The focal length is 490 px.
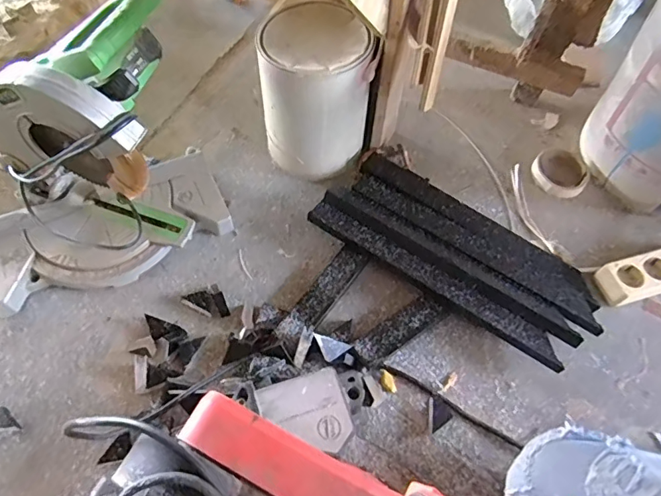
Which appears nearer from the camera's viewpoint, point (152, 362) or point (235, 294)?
point (152, 362)

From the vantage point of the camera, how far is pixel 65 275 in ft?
2.338

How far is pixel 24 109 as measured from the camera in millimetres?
559

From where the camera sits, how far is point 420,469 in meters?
0.633

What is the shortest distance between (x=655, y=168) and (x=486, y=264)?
0.975 feet

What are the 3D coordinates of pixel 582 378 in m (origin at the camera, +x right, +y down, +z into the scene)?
(0.342, 0.177, 0.698)

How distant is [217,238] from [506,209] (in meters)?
0.478

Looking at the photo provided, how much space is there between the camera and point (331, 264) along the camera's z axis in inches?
29.44

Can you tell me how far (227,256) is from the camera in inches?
30.45

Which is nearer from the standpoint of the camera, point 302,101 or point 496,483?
point 496,483

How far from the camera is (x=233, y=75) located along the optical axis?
0.978 m

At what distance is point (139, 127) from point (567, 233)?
666 millimetres

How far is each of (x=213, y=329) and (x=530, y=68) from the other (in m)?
0.687

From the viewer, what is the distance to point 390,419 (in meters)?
0.664

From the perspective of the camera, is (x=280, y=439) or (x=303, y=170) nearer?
(x=280, y=439)

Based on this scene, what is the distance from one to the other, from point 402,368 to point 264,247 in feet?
0.918

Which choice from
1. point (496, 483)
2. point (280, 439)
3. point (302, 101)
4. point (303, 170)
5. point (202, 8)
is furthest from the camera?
point (202, 8)

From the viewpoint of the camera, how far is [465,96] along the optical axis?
3.107 feet

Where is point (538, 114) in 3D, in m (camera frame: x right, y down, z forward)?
(0.390, -0.253, 0.937)

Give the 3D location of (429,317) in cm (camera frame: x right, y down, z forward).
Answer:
(14.0, 9.9, 71.8)

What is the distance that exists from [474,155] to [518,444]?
1.579ft

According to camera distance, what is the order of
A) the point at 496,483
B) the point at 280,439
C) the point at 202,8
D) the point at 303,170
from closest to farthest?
the point at 280,439
the point at 496,483
the point at 303,170
the point at 202,8

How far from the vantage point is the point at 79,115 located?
0.531m
